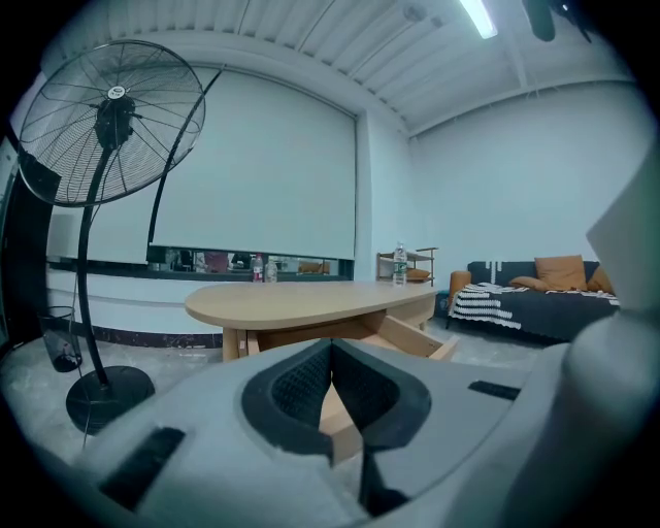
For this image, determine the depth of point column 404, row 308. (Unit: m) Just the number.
0.49
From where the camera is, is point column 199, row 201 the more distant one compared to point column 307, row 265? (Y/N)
N.
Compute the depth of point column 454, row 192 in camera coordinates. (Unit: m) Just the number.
1.67
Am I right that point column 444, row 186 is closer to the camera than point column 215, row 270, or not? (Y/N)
N.
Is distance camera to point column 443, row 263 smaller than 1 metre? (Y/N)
N.
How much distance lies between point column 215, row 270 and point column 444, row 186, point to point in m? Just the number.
2.89
